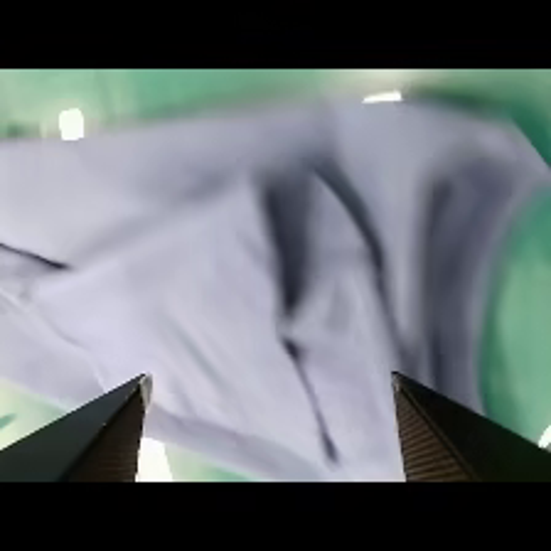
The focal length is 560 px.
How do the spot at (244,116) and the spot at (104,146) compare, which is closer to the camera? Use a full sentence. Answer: The nearer to the camera, of the spot at (244,116) and the spot at (104,146), is the spot at (244,116).
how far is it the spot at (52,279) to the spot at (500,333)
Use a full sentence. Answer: The distance of the spot at (52,279) from the spot at (500,333) is about 27.0 cm.
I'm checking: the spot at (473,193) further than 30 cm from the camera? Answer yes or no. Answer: no
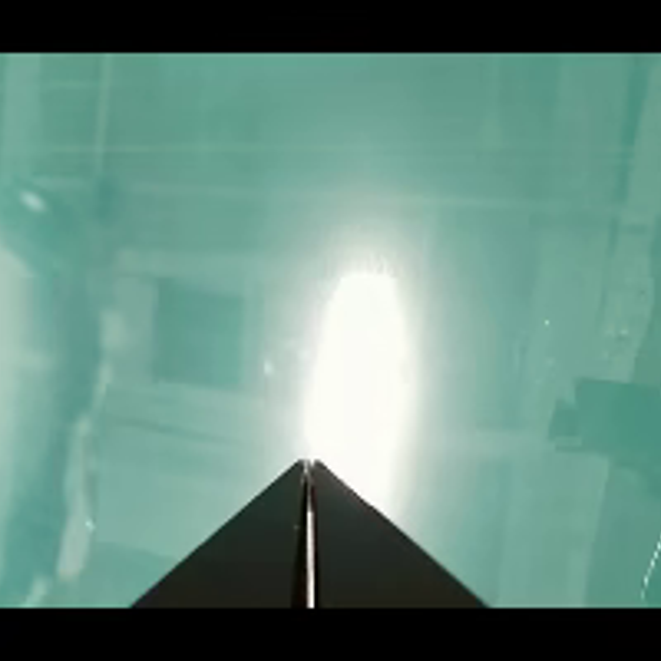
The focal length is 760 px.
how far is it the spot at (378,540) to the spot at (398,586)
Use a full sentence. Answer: The distance of the spot at (378,540) from the spot at (398,586) is about 1.7 cm.
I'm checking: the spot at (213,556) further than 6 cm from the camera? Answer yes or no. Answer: yes
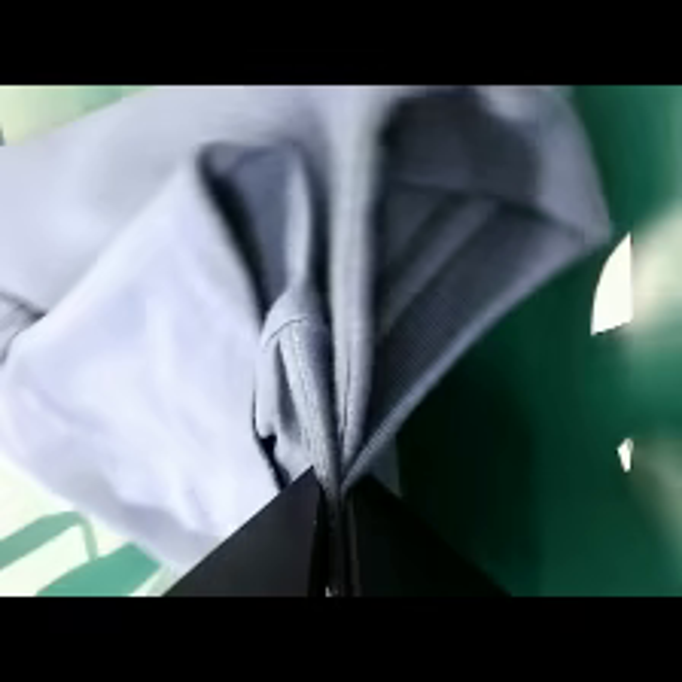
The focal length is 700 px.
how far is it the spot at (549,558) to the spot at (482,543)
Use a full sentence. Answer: The distance of the spot at (549,558) from the spot at (482,543) is about 1.9 cm.
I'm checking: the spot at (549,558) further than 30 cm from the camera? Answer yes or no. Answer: no
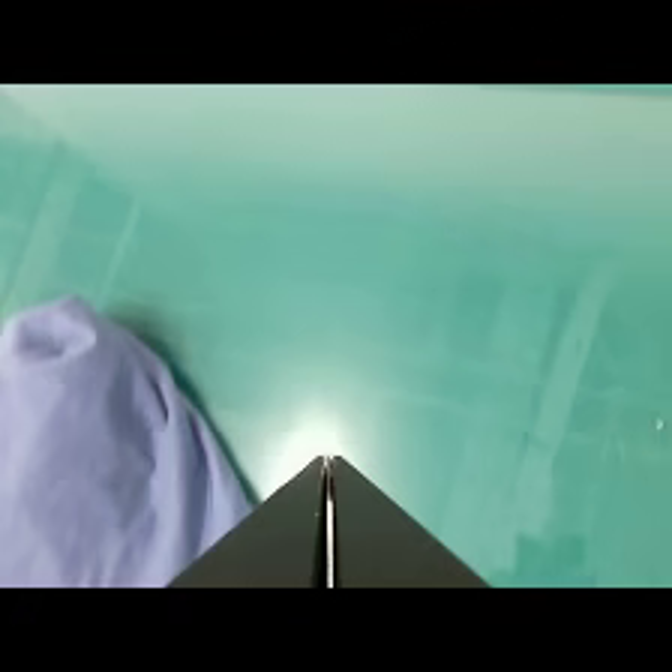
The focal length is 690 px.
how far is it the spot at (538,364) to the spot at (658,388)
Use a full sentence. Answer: The distance of the spot at (538,364) from the spot at (658,388) is about 7.8 cm.
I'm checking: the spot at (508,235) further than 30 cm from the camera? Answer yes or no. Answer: yes
